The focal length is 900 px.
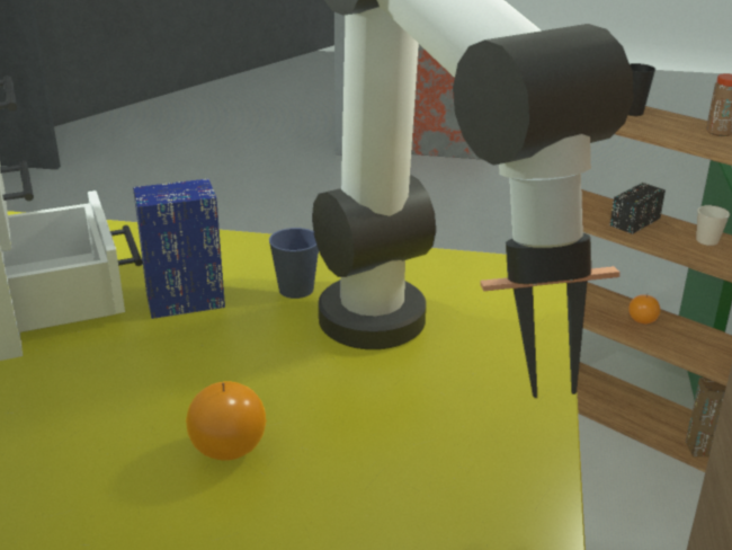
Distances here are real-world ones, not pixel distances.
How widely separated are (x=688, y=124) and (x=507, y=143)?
5.019ft

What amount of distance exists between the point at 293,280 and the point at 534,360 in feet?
1.490

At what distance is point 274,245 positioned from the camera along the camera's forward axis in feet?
4.122

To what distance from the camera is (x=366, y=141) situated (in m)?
1.037

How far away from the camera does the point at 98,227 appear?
1.204m

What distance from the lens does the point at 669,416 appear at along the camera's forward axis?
2477mm

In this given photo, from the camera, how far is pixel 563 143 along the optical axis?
0.785m

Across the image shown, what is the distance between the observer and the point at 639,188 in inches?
89.75

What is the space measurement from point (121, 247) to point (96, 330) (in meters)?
0.236

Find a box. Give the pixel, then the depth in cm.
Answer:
(180, 247), 117.4 cm

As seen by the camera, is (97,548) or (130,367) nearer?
(97,548)

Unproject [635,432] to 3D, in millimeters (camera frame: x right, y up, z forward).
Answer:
(722, -420, 2417)

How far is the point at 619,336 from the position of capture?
2.328 metres

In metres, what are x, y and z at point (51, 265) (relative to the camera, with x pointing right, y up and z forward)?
(-0.451, 0.014, 1.296)

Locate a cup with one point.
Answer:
[294, 263]

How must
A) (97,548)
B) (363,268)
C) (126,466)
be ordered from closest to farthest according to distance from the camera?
(97,548) < (126,466) < (363,268)

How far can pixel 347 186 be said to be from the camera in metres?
1.084

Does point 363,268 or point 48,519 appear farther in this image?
point 363,268

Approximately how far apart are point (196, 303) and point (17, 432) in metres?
0.299
